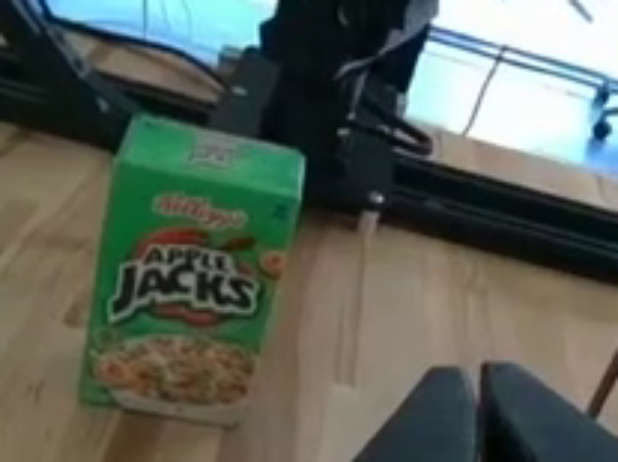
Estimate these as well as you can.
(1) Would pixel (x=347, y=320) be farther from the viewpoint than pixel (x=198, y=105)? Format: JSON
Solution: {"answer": false}
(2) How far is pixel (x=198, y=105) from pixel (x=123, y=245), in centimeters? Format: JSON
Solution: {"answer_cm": 30}
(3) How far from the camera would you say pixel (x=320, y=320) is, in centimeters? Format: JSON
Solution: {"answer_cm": 53}
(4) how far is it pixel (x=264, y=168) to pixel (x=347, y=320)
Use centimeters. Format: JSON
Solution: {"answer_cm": 17}
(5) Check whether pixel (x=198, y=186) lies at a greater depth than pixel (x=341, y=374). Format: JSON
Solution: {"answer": false}
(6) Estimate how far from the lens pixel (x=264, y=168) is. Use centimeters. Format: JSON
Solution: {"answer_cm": 39}
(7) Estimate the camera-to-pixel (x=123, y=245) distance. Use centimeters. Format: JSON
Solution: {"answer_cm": 39}
